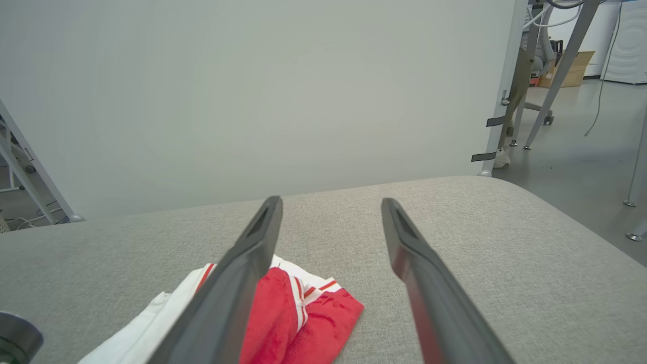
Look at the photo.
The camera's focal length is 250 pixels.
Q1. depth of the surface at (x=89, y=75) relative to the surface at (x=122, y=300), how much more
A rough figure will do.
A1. 27cm

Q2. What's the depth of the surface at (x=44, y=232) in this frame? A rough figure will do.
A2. 40cm

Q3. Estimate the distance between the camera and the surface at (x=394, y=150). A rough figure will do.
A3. 63cm

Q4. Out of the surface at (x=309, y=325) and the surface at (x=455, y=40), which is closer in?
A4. the surface at (x=309, y=325)

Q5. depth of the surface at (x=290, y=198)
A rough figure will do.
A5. 42cm

